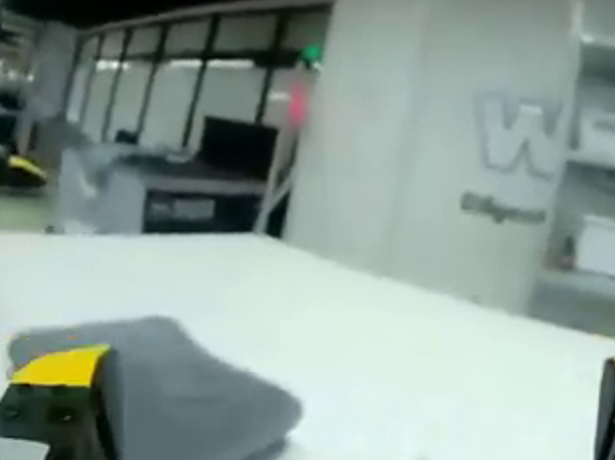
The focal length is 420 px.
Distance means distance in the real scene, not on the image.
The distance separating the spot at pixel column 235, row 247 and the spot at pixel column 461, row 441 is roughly 56.0 centimetres.
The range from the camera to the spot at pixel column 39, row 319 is 38.9 centimetres.
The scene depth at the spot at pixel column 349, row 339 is 45.6 centimetres.
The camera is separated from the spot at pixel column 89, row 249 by 64.0 centimetres.
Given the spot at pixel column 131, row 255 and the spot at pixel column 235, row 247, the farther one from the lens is the spot at pixel column 235, row 247.
